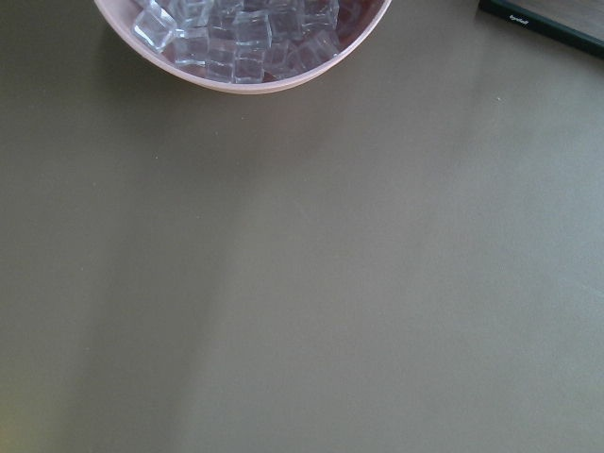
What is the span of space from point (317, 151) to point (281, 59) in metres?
0.08

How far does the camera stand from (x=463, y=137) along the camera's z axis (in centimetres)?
36.0

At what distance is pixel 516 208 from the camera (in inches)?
14.28

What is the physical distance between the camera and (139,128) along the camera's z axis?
0.35 m

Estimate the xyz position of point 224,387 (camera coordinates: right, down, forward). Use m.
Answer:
(-0.064, 0.132, 0.355)

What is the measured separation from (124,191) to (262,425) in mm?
221

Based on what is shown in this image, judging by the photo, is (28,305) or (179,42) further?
(28,305)

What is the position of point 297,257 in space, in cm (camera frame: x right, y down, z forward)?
(-0.4, 2.6, 35.6)

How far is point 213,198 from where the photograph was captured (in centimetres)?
35.2

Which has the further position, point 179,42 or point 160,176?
point 160,176

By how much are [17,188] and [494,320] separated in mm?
401

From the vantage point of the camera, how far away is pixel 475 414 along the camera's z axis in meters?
0.36

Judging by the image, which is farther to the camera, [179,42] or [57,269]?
[57,269]

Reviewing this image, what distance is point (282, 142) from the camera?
1.159 feet

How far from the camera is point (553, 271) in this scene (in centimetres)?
36.5

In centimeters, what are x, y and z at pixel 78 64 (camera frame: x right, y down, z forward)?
(-17.8, -12.7, 34.5)

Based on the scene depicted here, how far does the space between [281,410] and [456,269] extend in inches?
7.27

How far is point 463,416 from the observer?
364 millimetres

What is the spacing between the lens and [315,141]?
1.163ft

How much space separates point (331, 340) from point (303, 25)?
239 millimetres

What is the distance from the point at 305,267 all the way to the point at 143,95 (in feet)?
0.62
